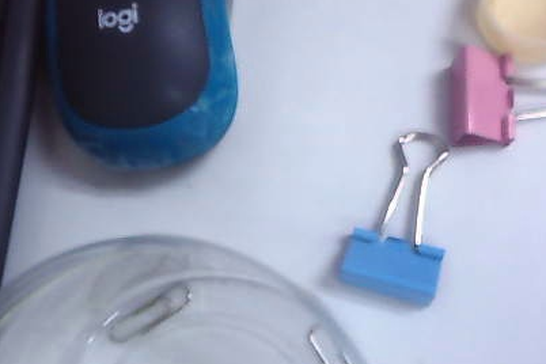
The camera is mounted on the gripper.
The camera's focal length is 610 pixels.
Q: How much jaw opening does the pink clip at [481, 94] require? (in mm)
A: Approx. 17 mm
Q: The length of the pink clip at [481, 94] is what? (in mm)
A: Approx. 26 mm
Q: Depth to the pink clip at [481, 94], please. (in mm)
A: Approx. 171 mm
